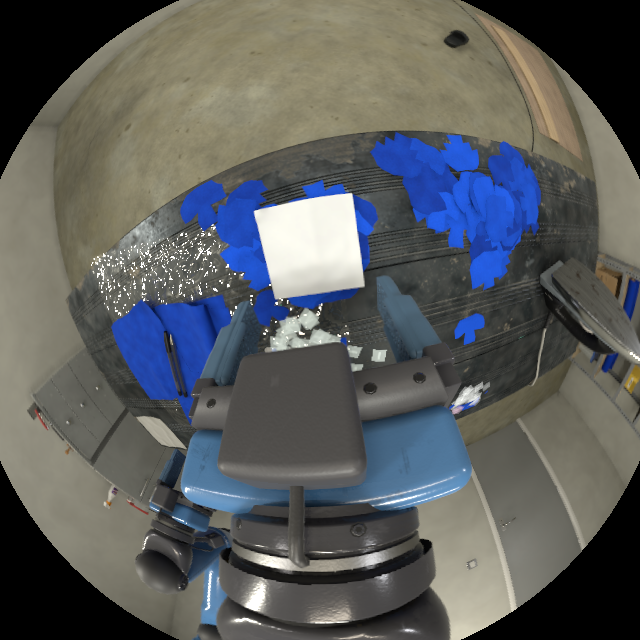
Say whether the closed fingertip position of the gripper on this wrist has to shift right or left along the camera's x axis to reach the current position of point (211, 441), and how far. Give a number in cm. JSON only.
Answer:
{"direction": "left", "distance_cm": 3.3}

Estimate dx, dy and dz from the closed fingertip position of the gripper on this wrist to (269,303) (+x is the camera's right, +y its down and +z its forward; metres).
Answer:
(-0.060, -0.008, 0.103)

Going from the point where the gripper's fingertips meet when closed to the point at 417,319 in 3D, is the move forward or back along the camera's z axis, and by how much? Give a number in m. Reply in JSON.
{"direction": "back", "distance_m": 0.056}

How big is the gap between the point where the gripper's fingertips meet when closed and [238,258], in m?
0.137

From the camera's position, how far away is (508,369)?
0.322m

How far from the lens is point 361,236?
223mm

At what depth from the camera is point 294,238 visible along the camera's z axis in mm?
222

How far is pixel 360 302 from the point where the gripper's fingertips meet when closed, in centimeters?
11.7

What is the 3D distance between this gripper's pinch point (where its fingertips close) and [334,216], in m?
0.117

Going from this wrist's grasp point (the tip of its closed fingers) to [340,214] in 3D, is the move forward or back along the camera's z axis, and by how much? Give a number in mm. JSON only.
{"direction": "forward", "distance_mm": 54}

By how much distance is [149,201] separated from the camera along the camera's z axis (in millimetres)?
667

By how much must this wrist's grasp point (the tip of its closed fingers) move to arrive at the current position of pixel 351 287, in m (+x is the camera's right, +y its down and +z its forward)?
(0.041, -0.026, 0.087)

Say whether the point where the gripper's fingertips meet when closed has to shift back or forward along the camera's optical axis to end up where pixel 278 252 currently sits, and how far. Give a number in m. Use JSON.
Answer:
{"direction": "forward", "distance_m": 0.071}

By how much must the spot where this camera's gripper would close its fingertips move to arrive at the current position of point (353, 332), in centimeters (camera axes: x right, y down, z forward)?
(4.9, 2.9, 12.3)

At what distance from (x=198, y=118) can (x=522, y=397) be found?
314.0cm

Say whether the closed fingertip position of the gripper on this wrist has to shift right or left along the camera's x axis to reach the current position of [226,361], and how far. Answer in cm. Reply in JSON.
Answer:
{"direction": "left", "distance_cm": 4.7}

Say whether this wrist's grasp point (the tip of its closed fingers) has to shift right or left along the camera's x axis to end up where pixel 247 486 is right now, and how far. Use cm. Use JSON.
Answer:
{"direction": "left", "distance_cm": 1.7}

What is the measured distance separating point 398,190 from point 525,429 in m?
2.811

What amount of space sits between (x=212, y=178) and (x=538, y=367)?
0.749 metres

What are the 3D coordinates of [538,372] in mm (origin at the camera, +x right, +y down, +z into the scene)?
(595, 143, 338)
